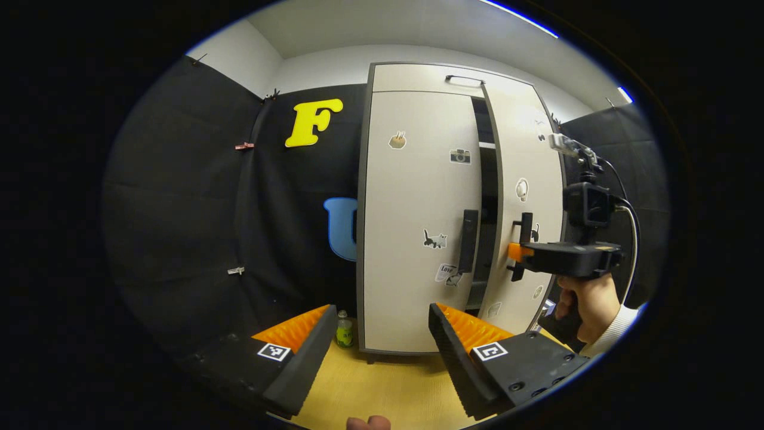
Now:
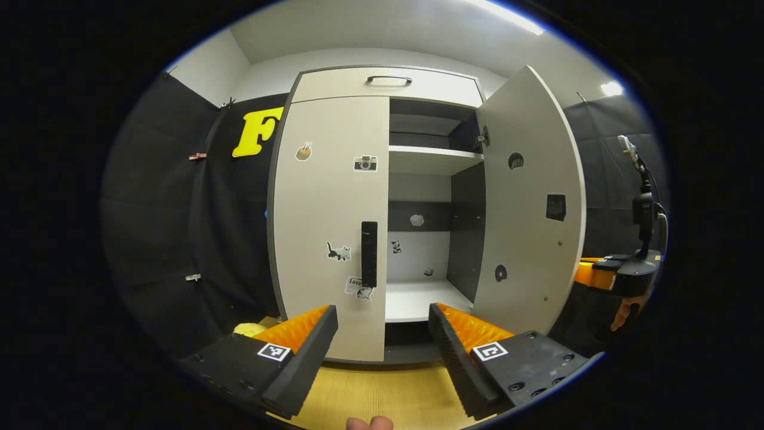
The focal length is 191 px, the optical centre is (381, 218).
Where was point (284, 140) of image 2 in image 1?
[372, 128]
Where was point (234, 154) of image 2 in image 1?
[287, 144]
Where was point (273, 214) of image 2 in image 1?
[365, 201]
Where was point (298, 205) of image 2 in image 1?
[395, 193]
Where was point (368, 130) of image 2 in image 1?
[456, 125]
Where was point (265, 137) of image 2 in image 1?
[321, 128]
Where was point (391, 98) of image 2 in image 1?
[472, 97]
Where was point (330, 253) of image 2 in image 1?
[427, 241]
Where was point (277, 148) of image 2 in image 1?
[366, 135]
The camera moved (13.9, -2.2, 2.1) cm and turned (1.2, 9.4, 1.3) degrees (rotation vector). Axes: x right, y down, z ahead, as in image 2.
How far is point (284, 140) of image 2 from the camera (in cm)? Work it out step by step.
Same point in image 1: (372, 128)
Lens distortion: too large to triangulate
Depth by eye ≈ 37.6 cm
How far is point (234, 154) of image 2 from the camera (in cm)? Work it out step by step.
Same point in image 1: (287, 144)
Lens distortion: too large to triangulate
Depth by eye ≈ 71.1 cm
